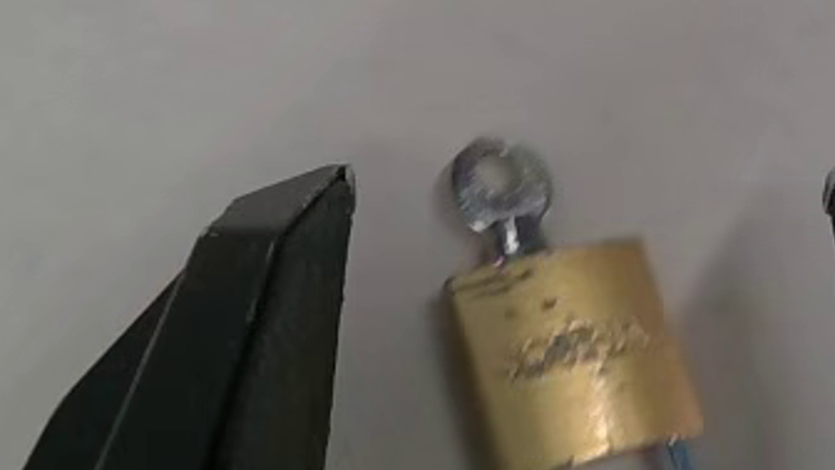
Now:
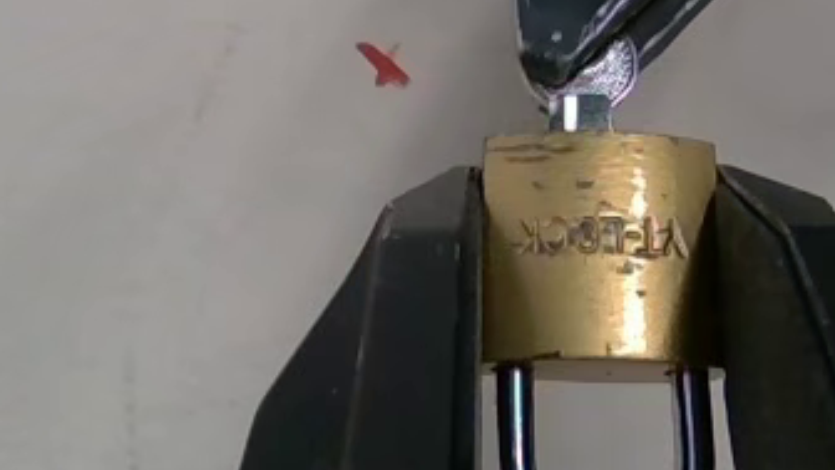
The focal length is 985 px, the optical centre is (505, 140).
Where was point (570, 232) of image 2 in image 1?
moved
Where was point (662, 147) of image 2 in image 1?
moved
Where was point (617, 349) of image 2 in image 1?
moved
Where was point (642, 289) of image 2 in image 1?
moved
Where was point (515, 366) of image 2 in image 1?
on the gripper
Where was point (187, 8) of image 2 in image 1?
out of view
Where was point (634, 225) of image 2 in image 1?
moved
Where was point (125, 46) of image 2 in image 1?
out of view
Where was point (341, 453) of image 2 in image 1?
on the gripper
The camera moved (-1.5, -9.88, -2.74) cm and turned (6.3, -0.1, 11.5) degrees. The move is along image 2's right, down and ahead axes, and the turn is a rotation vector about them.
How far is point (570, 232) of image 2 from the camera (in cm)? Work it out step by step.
Same point in image 1: it moved, so can't triangulate
Estimated depth ≈ 8.9 cm
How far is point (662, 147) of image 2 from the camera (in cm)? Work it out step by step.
Same point in image 1: it moved, so can't triangulate
Estimated depth ≈ 9.2 cm
